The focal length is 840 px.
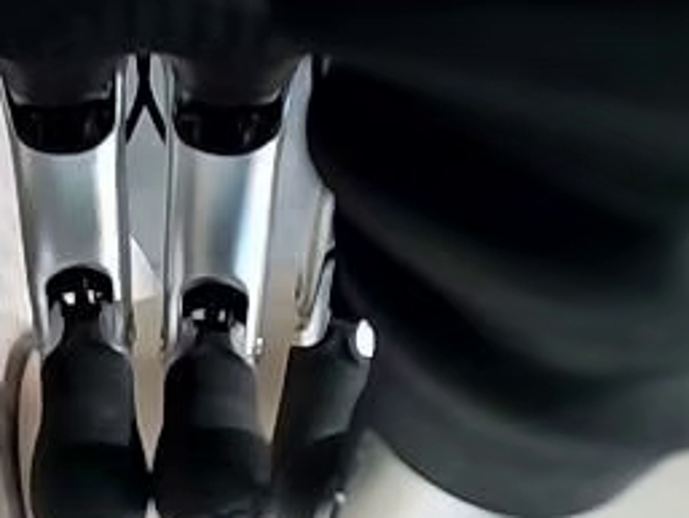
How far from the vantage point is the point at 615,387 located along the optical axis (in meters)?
0.07

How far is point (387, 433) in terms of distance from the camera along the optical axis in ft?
0.28

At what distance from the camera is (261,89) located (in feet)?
0.37

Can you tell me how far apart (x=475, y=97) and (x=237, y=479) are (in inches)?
2.85

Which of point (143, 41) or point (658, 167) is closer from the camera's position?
point (658, 167)

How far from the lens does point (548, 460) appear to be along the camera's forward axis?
0.07 meters

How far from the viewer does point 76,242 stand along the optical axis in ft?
0.42

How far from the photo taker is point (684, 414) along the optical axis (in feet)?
0.23

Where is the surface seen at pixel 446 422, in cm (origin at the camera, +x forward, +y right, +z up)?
(7.5, 0.9, -1.4)

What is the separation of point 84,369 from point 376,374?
0.06m

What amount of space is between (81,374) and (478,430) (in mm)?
74

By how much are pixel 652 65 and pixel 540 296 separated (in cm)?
1.6

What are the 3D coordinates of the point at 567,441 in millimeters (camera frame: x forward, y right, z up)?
(70, 18, -15)

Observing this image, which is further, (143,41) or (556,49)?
(143,41)

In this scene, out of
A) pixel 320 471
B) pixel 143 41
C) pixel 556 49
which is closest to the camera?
pixel 556 49

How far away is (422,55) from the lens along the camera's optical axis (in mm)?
58

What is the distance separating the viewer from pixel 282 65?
109 mm

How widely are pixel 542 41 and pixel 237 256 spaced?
81 millimetres

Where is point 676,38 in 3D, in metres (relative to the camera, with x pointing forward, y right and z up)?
(0.050, 0.016, 0.011)

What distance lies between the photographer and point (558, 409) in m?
0.07

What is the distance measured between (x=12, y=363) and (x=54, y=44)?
0.10 m

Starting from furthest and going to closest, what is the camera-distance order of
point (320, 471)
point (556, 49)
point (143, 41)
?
point (320, 471) → point (143, 41) → point (556, 49)
